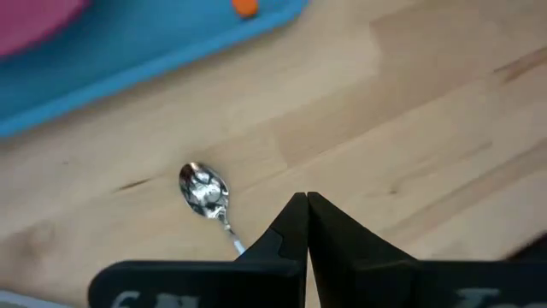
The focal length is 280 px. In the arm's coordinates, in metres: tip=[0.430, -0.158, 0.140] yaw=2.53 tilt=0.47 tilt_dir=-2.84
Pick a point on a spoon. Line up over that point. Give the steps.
Spoon: at (203, 188)
Where the gripper would land: (242, 182)
Gap right in the picture ≈ -0.033 m
Gap up in the picture ≈ -0.004 m
Picture right, in the arm's axes = (cos(yaw), sin(yaw)) = (cos(2.53), sin(2.53)) = (-0.819, 0.574)
Picture up, in the arm's axes = (-sin(yaw), cos(yaw)) = (-0.574, -0.819)
Move = gap right × picture right + gap up × picture up = -0.033 × (-0.819, 0.574) + (-0.004) × (-0.574, -0.819) = (0.029, -0.016) m
Target = tip + move = (0.430, -0.158) + (0.029, -0.016) = (0.459, -0.174) m
Distance to move = √(0.029² + (-0.016)²) = 0.033 m
Lined up to begin with (within 0.02 m)? 0.033 ≥ 0.02, so no
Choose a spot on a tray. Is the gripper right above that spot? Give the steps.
Tray: at (132, 38)
Where the gripper would land: (242, 182)
Gap right in the picture ≈ -0.087 m
Gap up in the picture ≈ 0.116 m
Picture right, in the arm's axes = (cos(yaw), sin(yaw)) = (cos(2.53), sin(2.53)) = (-0.819, 0.574)
Picture up, in the arm's axes = (-sin(yaw), cos(yaw)) = (-0.574, -0.819)
Move = gap right × picture right + gap up × picture up = -0.087 × (-0.819, 0.574) + 0.116 × (-0.574, -0.819) = (0.005, -0.145) m
Target = tip + move = (0.430, -0.158) + (0.005, -0.145) = (0.435, -0.303) m
Distance to move = √(0.005² + (-0.145)²) = 0.145 m
Lined up (within 0.02 m)? 0.145 ≥ 0.02, so no
